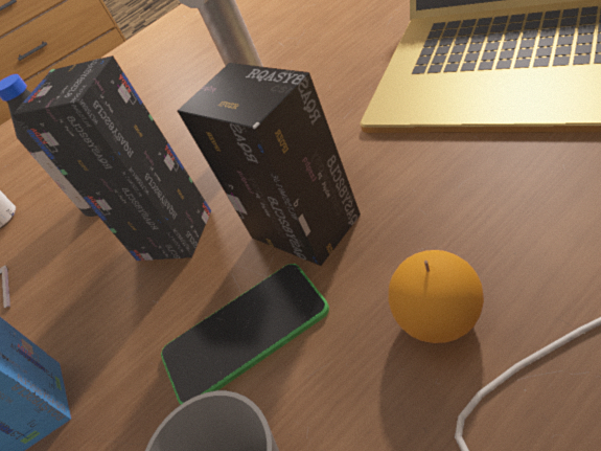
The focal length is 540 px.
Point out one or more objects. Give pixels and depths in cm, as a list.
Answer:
- phone (243, 333): 46.8 cm
- box (5, 384): 42.2 cm

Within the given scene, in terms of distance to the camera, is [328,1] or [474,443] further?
[328,1]

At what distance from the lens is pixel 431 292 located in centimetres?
37.2

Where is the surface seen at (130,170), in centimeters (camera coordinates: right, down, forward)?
(-15.4, -5.0, 48.2)

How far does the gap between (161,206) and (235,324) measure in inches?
5.50

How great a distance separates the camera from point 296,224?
0.466 metres

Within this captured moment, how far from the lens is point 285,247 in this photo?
0.519 meters

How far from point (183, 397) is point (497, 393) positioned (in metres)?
0.244

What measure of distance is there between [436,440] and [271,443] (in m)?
0.119

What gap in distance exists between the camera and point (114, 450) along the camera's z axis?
44.0cm

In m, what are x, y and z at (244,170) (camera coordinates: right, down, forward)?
(-0.047, -0.046, 0.449)

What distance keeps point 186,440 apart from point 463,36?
553mm

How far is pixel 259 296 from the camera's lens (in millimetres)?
490

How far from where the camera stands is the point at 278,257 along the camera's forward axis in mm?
526

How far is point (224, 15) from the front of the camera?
1.902 feet

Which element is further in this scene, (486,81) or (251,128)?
(486,81)

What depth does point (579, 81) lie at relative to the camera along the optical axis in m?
0.538

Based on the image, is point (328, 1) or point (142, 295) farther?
point (328, 1)
